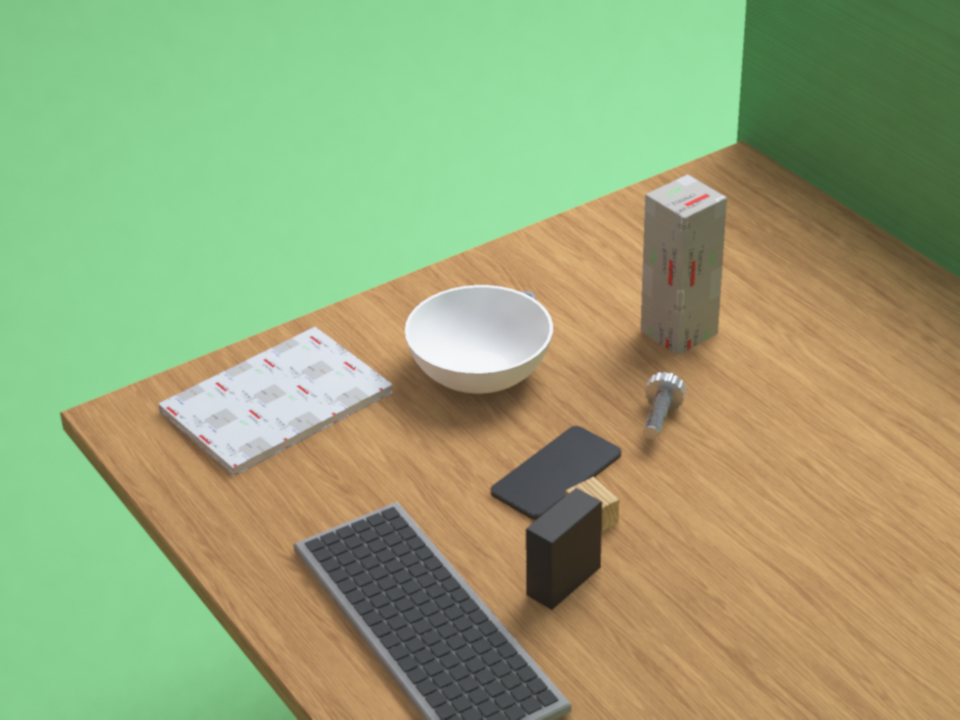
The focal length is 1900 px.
Query: Ranking the keyboard seen at (427, 622) and the book seen at (274, 400) by distance from the camera, which comes out farther?
Result: The book.
Query: quick q: the bowl seen at (479, 337) under 120 centimetres from the cam?
Result: No.
Query: Tell me how far it is between the bowl seen at (479, 337) and the spot at pixel (307, 416). [cm]
Result: 26 centimetres.
Query: How far does the camera sit from the spot at pixel (939, 347), in cm?
Result: 236 centimetres.
